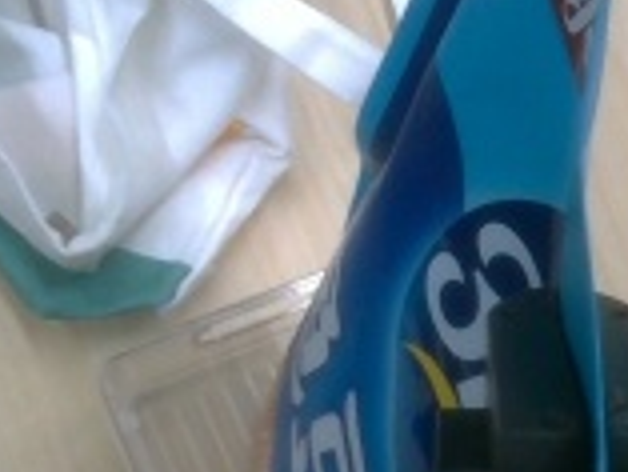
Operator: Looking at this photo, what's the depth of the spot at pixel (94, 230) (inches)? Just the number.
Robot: 13.1
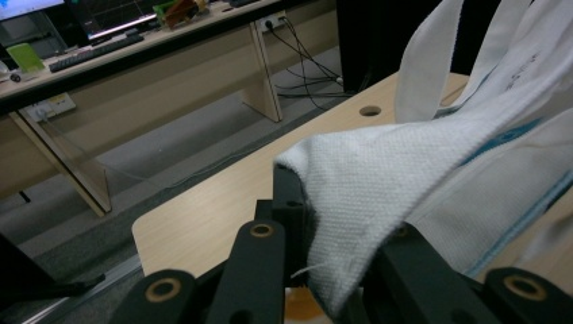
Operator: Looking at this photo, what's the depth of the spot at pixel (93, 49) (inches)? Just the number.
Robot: 57.3
